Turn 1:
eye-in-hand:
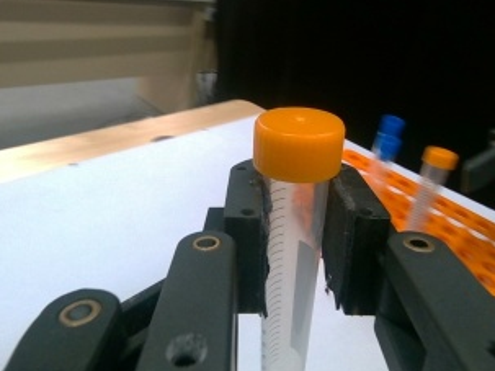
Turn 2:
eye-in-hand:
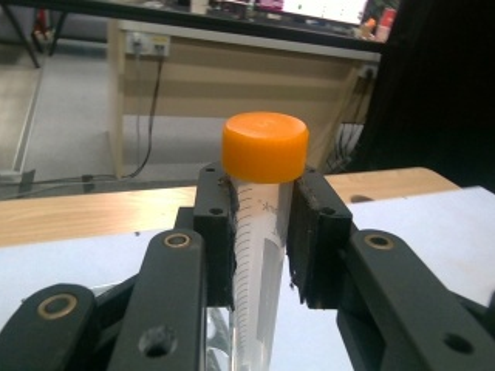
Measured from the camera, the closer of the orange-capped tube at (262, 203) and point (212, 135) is the orange-capped tube at (262, 203).
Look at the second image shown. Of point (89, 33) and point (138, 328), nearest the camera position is point (138, 328).
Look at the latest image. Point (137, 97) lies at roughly 1.4 meters from the camera.
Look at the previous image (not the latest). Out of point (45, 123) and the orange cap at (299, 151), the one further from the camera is point (45, 123).
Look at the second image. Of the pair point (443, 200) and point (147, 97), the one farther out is point (147, 97).
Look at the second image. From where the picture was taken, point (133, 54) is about 1.3 meters away.
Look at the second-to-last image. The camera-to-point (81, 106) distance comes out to 2.0 meters.
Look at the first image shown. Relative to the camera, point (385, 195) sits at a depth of 0.4 meters.
